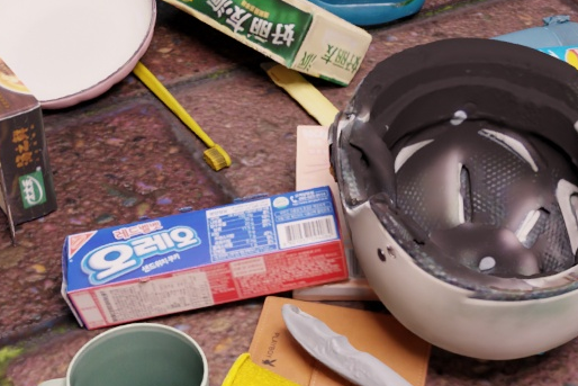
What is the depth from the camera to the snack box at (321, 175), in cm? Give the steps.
Edges: (326, 126), (325, 301)
True span across the view ≈ 14.3 cm
Span in pixels = √((326 − 325)² + (301 − 126)²) = 175 px
Focal length ≈ 1030 px
Depth = focal length × true span ÷ span in pixels = 1030 × 14.3 ÷ 175 = 84.2 cm
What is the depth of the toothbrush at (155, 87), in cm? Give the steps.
Edges: (133, 68), (226, 168)
True span across the view ≈ 13.0 cm
Span in pixels = √((226 − 133)² + (168 − 68)²) = 137 px
Depth = focal length × true span ÷ span in pixels = 1030 × 13.0 ÷ 137 = 97.7 cm
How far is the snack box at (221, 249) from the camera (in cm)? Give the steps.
Edges: (60, 289), (341, 235)
True span across the view ≈ 21.6 cm
Span in pixels = √((341 − 60)² + (289 − 235)²) = 286 px
Depth = focal length × true span ÷ span in pixels = 1030 × 21.6 ÷ 286 = 77.8 cm
